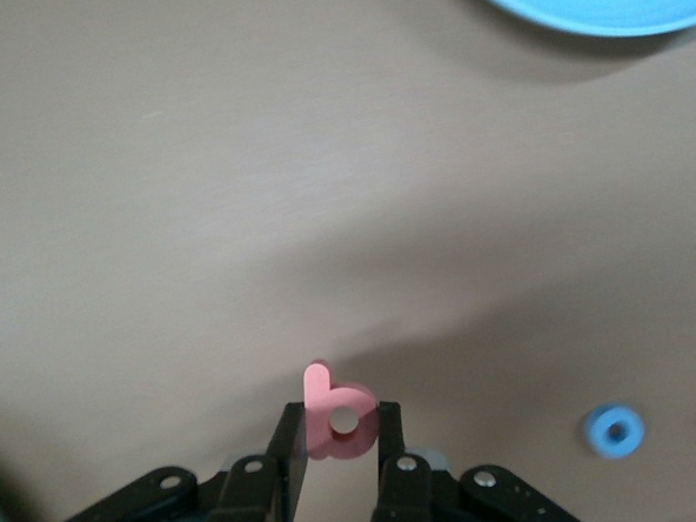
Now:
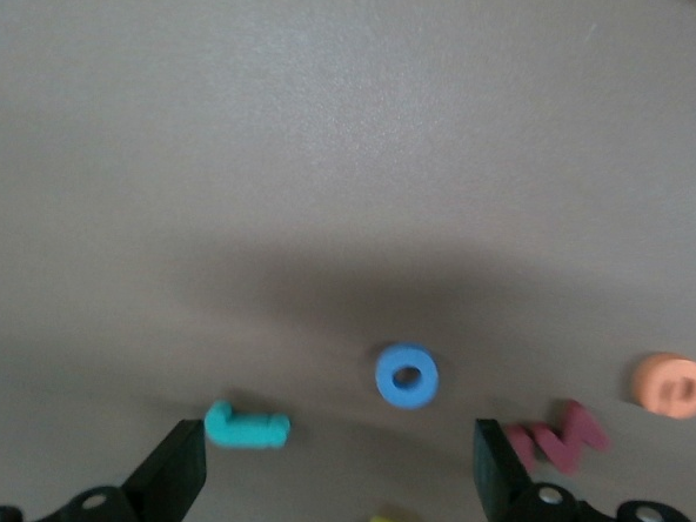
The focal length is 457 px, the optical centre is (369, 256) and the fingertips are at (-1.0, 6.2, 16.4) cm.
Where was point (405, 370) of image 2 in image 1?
[609, 427]
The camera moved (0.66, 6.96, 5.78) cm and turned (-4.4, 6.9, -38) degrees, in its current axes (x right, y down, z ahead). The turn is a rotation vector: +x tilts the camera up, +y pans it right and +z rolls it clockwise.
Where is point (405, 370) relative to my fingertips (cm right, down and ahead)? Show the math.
Same point in image 1: (609, 427)
Lens distortion: small
With the camera's turn undone = (609, 427) rotated by (4.4, -6.9, 38) degrees = (408, 471)
Disparity in y = 471 − 370 = 101 px
Pixels from centre = 471 − 256 = 215 px
Depth = (focal length × move down − pixels from centre × move ahead) ÷ disparity = (457 × 6.96 − 215 × 5.78) ÷ 101 = (3180.72 − 1242.7) ÷ 101 = 1938.02 ÷ 101 = 19.2 cm
Right of the camera = (x − centre x) × depth ÷ focal length = (405 − 369) × 19.2 ÷ 457 = 1.5 cm
Down from the camera = (y − centre y) × depth ÷ focal length = (370 − 256) × 19.2 ÷ 457 = 4.8 cm
From the fingertips = (right, down, depth) − fingertips = (1.5, 4.8, 19.2) − (-1.0, 6.2, 16.4) = (2.5, -1.4, 2.8) cm
Between the fingers? no
